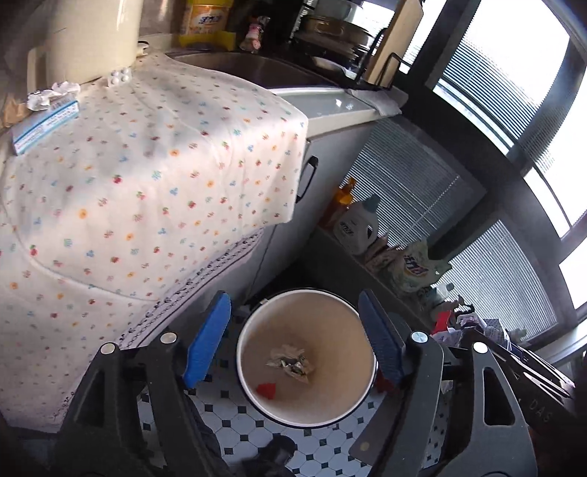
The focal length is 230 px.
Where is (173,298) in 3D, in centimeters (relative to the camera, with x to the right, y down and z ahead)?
(-18.5, 9.3, 30.6)

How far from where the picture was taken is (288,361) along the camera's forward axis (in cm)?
49.8

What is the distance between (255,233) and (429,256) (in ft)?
2.416

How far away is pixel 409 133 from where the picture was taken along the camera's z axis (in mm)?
624

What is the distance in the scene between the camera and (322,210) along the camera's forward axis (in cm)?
79.9

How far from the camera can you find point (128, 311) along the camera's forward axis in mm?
202

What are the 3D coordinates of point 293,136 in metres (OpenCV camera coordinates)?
(0.000, -0.125, 0.262)

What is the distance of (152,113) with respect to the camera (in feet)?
0.602

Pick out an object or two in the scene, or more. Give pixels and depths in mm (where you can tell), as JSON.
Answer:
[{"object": "round cream bin", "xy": [330, 326], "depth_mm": 443}, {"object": "blue-and-white box", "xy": [46, 125]}, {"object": "crumpled wrapper", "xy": [291, 363], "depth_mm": 497}, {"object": "small red scrap", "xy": [267, 389], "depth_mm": 441}, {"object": "pill blister", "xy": [119, 76]}, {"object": "crumpled tissue", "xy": [46, 96]}]

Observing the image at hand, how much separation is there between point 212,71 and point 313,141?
20.9 cm

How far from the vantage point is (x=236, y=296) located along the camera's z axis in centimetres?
74.0

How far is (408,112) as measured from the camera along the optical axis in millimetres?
580

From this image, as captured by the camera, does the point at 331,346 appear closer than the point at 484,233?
Yes

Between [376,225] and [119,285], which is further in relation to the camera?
[376,225]

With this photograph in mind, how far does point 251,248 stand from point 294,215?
19.6 cm

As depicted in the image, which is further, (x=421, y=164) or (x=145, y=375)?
(x=421, y=164)

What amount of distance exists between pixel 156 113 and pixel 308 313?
16.88 inches

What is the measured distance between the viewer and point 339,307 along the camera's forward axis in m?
0.402
